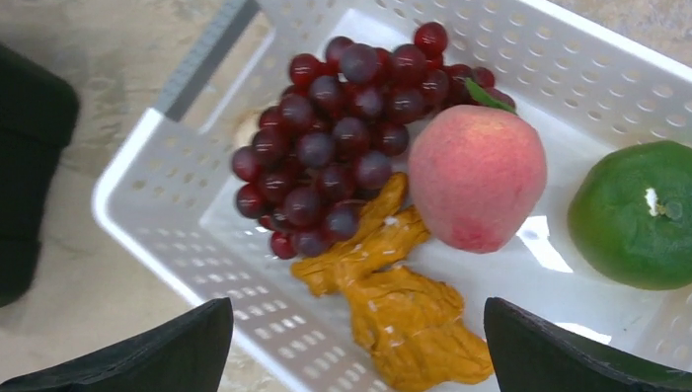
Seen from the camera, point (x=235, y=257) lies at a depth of 283 millimetres.
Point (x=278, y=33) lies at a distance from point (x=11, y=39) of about 276 millimetres.
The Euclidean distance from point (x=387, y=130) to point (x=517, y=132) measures 67 millimetres.
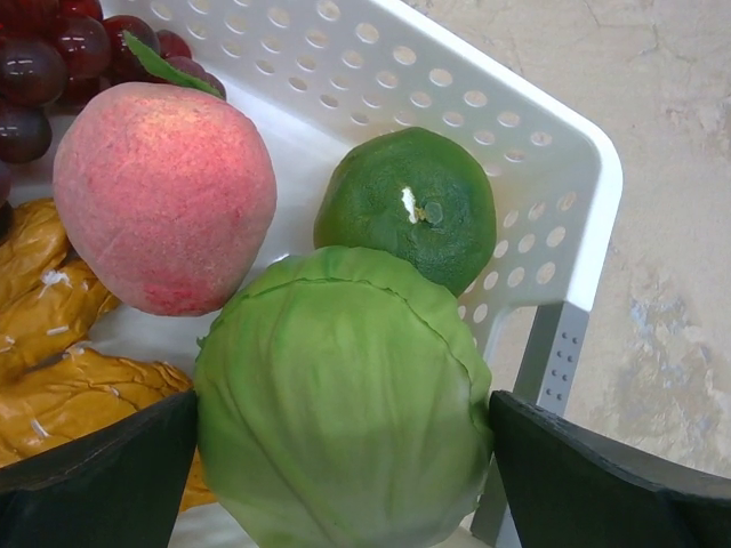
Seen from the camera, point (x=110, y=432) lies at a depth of 101 millimetres.
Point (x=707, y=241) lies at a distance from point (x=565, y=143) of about 185 millimetres.
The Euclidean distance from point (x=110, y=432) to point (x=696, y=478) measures 108 millimetres.
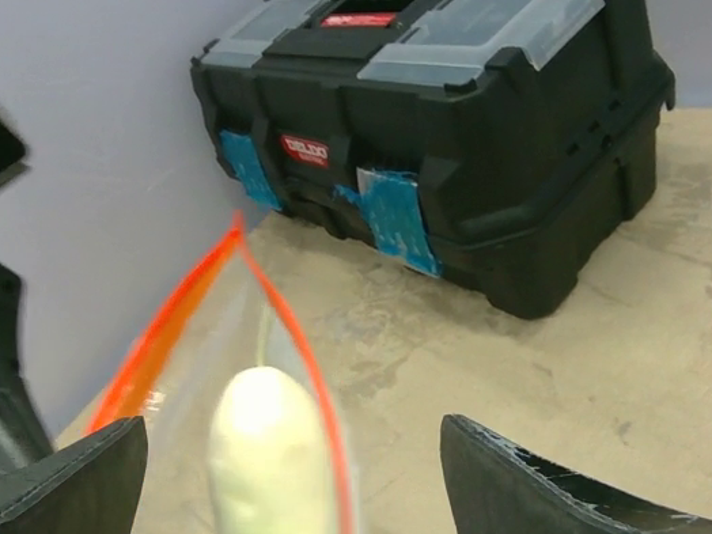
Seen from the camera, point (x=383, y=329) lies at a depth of 534 millimetres.
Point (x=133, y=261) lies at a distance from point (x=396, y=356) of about 325 millimetres.
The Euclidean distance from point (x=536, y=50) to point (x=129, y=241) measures 461 millimetres.
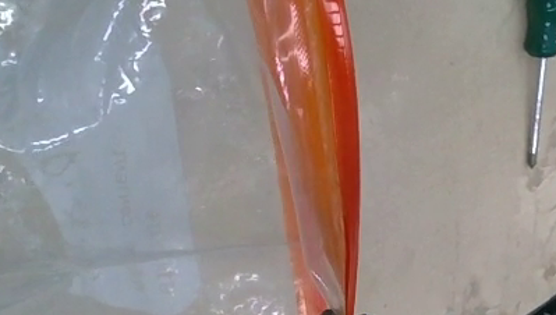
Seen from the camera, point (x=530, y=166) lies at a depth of 379 millimetres.
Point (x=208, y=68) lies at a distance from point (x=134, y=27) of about 36 millimetres.
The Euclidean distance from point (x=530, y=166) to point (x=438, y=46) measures 111 millimetres.
